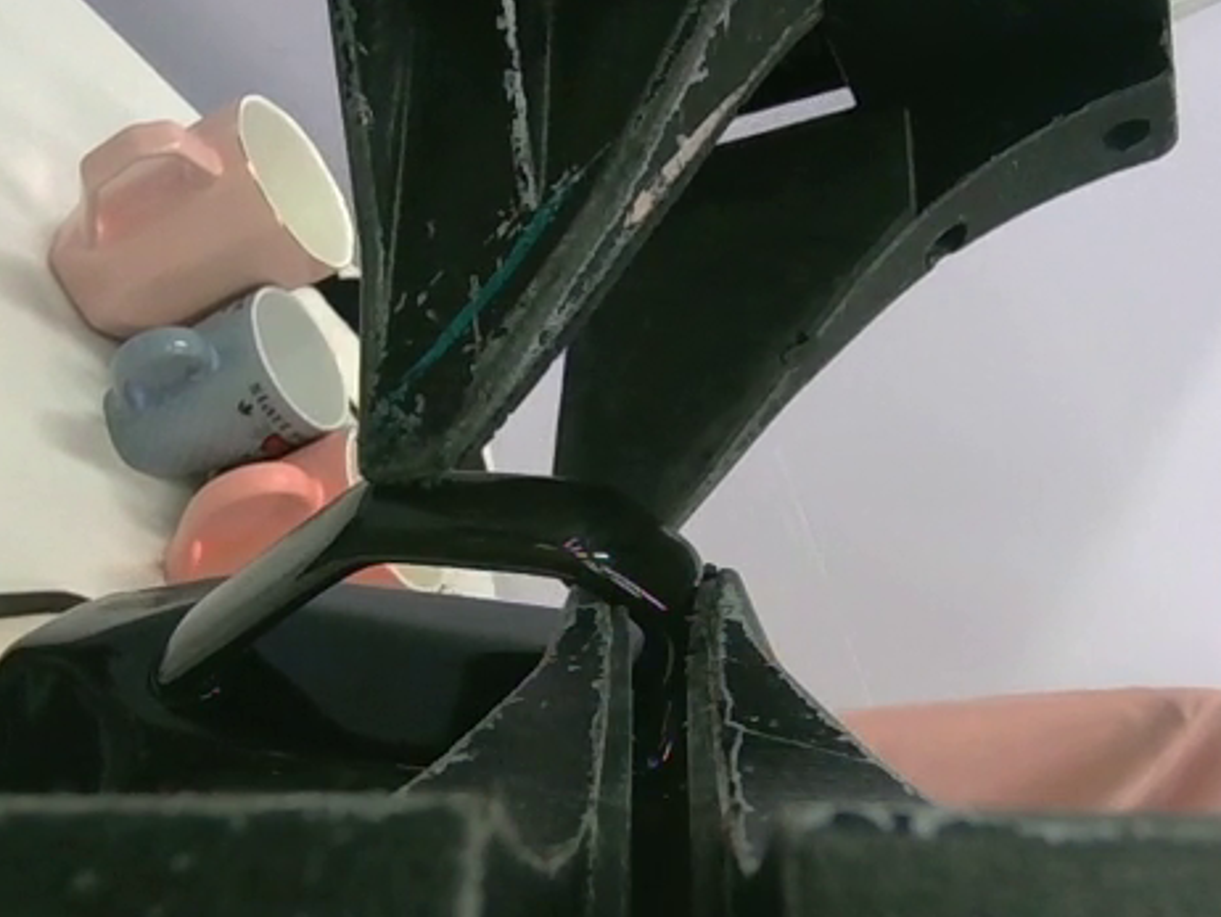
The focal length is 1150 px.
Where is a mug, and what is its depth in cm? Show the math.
Position in the image: (204, 220)
Edges: (163, 121), (219, 303)
Apparent size = √((219 − 163)² + (303 − 121)²) = 190 px
Real size ≈ 7.9 cm
Depth = focal length × real size / apparent size = 1150 × 7.9 / 190 = 47.8 cm
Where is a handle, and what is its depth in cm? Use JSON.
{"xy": [151, 146], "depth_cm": 44.4}
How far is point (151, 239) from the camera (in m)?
0.47
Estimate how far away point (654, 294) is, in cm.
18.4
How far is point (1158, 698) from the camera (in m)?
0.38
